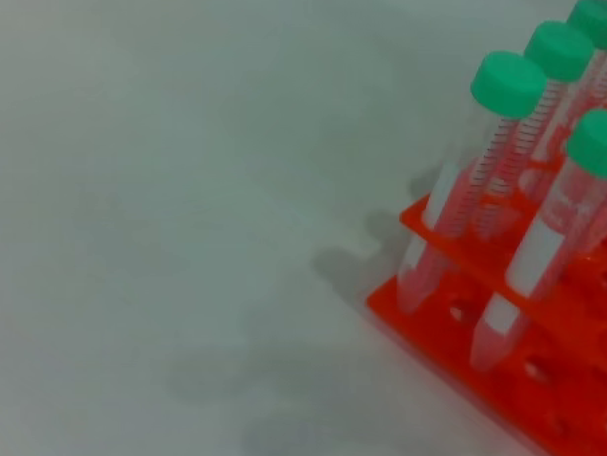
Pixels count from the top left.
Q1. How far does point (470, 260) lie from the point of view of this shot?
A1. about 276 mm

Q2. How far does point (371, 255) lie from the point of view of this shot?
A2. about 343 mm

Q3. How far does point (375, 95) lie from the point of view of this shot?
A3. about 429 mm

